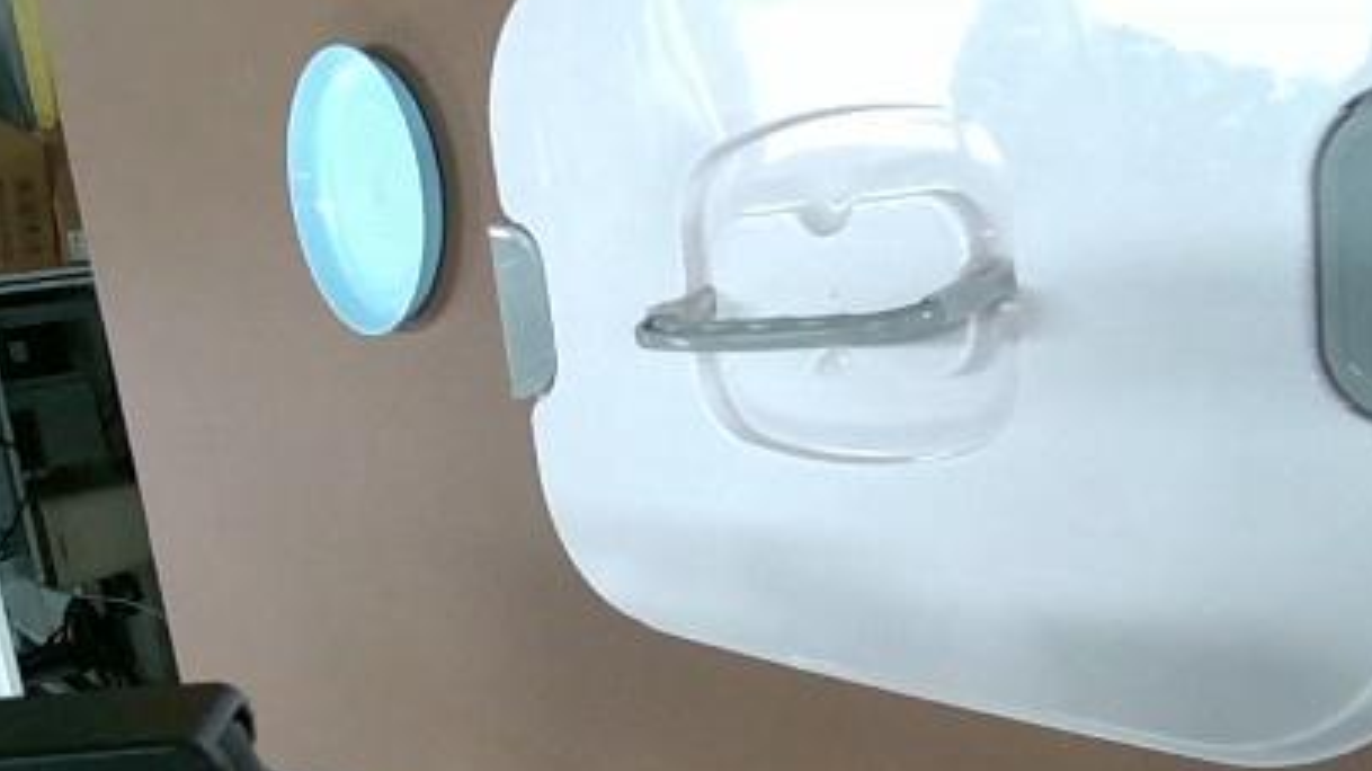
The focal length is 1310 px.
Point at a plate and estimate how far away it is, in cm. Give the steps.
Position in the image: (363, 164)
Edge pixels: (364, 55), (364, 333)
Size in the image = 333 - 55 = 278 px
Physical size ~ 18.3 cm
Depth = focal length * physical size / size in the image = 1310 * 18.3 / 278 = 86.2 cm
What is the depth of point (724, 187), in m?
0.396
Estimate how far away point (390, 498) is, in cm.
96.3
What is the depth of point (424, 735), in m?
1.007
